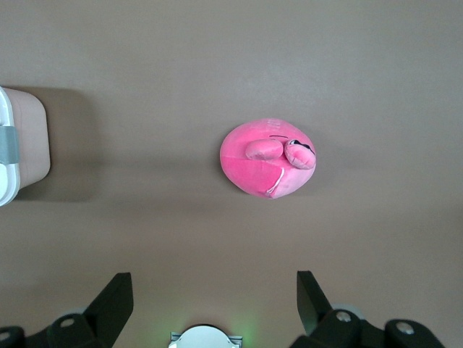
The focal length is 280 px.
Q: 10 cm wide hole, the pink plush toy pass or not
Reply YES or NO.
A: NO
